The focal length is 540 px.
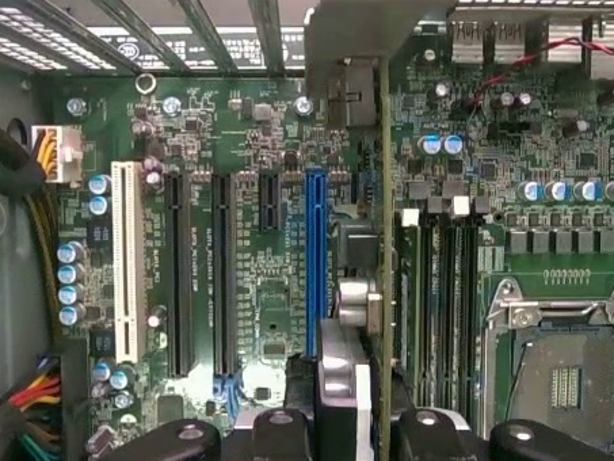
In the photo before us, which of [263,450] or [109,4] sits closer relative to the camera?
[263,450]

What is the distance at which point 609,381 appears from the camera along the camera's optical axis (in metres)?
0.246

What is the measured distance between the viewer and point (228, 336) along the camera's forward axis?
0.239 metres

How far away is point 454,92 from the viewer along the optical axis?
233mm

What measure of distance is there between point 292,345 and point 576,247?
0.136 m

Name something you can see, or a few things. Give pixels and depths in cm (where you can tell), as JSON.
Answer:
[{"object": "CPU socket", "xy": [565, 372], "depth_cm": 24.7}, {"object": "gpu", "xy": [355, 297]}, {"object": "motherboard", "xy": [285, 297], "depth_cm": 24.2}]

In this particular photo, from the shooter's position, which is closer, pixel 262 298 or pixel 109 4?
pixel 109 4

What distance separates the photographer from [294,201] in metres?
0.238

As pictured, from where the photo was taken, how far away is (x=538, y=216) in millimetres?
240

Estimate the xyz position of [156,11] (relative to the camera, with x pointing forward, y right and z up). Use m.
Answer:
(0.147, -0.042, 0.061)

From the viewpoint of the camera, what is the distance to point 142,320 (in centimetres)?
23.6

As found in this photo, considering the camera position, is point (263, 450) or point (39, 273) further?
point (39, 273)

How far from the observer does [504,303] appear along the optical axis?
241 mm

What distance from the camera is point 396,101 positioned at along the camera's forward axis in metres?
0.235

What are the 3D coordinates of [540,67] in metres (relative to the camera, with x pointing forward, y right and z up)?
(0.216, 0.097, 0.068)

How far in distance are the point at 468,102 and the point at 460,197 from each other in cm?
4.0

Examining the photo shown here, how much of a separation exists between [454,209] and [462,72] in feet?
0.205

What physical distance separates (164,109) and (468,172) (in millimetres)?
138
